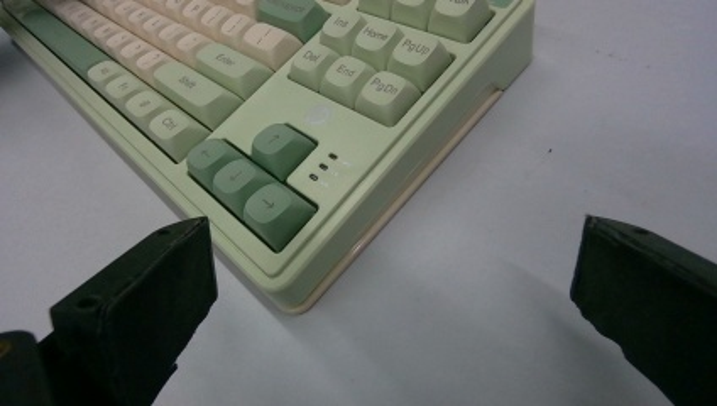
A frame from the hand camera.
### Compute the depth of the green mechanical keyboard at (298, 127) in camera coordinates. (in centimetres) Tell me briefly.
About 13.8 centimeters.

